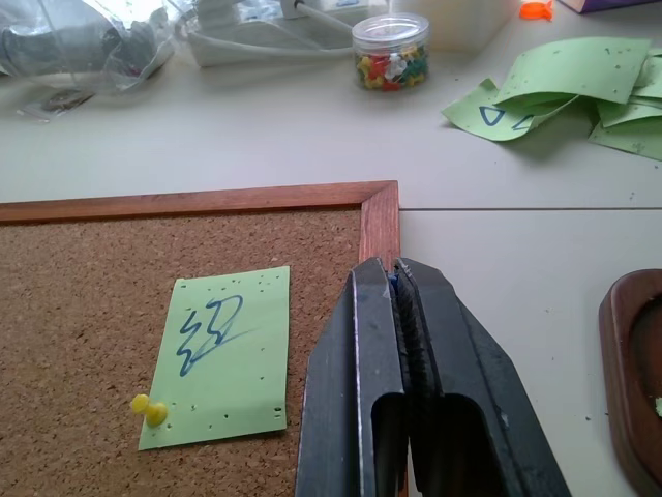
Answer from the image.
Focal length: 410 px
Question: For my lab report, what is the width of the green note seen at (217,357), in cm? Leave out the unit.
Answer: 5.2

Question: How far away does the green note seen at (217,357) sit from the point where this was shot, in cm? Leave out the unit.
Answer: 15.6

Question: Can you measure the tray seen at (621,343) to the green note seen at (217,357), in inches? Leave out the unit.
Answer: 5.6

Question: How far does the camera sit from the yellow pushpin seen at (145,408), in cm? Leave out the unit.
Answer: 13.3

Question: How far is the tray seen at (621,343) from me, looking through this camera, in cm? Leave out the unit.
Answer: 13.5

